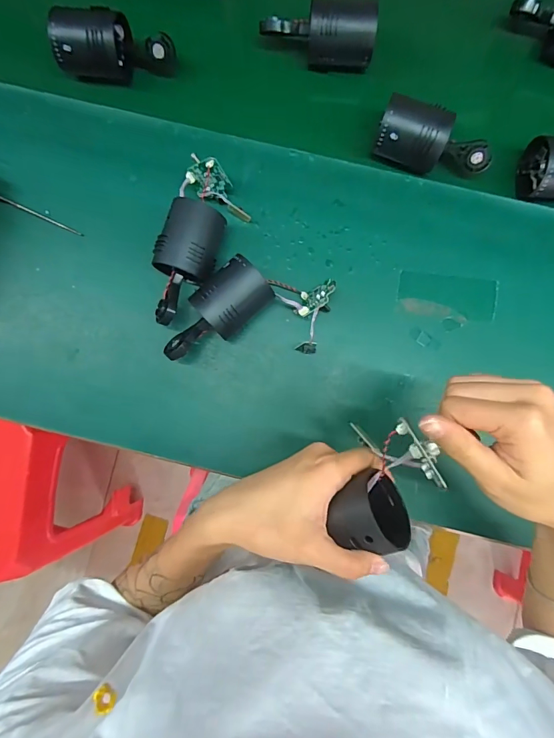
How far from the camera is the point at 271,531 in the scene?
0.840 feet

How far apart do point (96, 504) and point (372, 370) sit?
986mm

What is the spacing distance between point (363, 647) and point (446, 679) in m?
0.045

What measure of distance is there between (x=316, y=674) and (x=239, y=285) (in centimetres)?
28.6

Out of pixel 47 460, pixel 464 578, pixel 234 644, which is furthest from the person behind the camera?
pixel 464 578

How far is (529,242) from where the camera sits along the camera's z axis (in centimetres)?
41.0

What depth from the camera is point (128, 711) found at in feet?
0.630

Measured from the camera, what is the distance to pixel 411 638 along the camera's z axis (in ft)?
0.809

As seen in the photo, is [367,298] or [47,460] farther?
[47,460]

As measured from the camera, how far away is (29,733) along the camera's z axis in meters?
0.193

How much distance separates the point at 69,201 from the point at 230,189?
0.566 ft

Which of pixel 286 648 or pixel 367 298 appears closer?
pixel 286 648

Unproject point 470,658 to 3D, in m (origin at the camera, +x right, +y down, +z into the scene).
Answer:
(0.113, 0.169, 0.233)

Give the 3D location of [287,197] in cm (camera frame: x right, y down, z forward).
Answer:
(1.1, -18.2, 42.4)

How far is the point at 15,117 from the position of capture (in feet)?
1.397

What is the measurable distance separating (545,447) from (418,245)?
0.264 m

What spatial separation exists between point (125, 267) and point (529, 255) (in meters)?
0.422

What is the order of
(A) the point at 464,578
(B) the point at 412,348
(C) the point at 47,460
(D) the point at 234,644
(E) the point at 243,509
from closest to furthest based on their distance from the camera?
(D) the point at 234,644 < (E) the point at 243,509 < (B) the point at 412,348 < (C) the point at 47,460 < (A) the point at 464,578

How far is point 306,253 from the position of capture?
0.420 m

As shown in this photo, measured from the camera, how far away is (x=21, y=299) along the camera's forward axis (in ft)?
1.365

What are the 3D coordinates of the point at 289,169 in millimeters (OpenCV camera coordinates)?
(13, -213, 425)

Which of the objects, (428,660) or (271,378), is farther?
(271,378)

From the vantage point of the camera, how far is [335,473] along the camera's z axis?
269 mm
